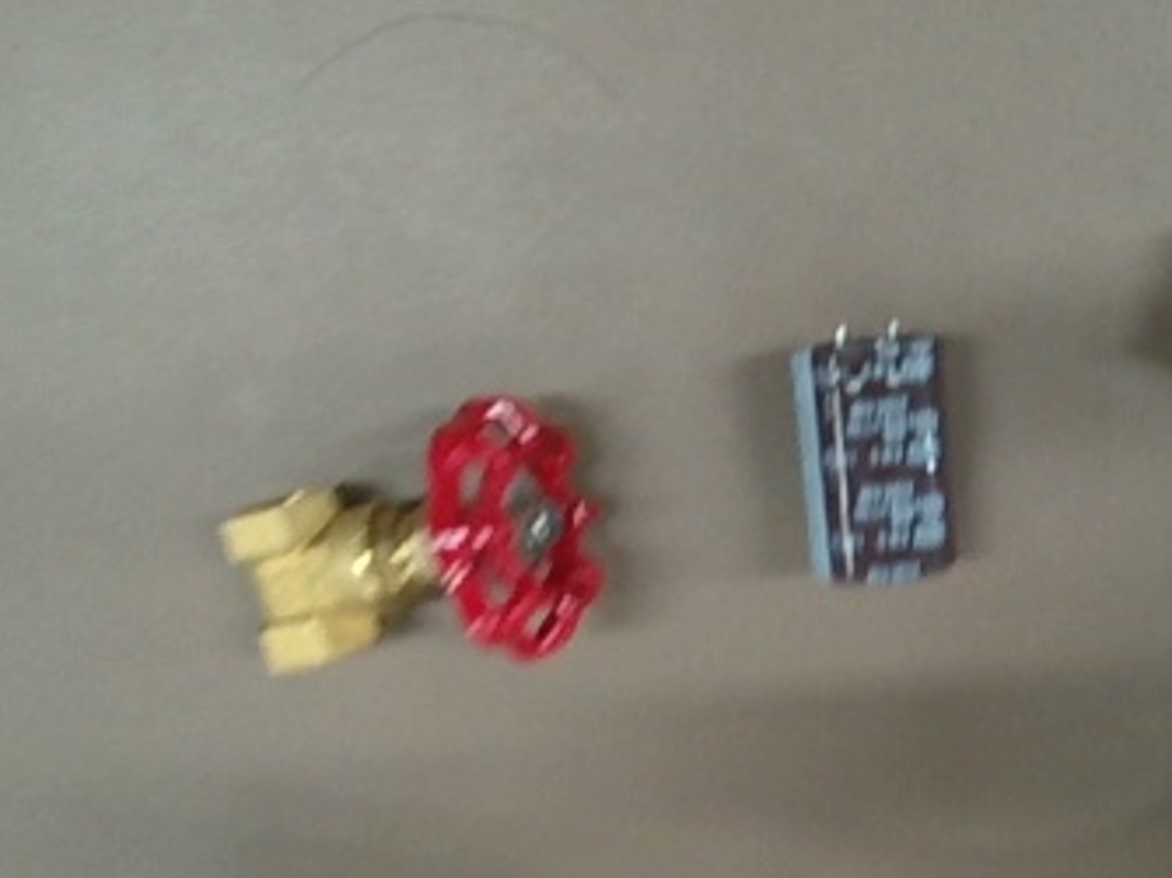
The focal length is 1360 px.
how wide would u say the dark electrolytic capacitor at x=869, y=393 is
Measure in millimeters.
27 millimeters
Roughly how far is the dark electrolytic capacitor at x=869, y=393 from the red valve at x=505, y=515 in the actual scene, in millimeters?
72 millimeters
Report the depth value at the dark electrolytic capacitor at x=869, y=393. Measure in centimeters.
25.7 centimeters
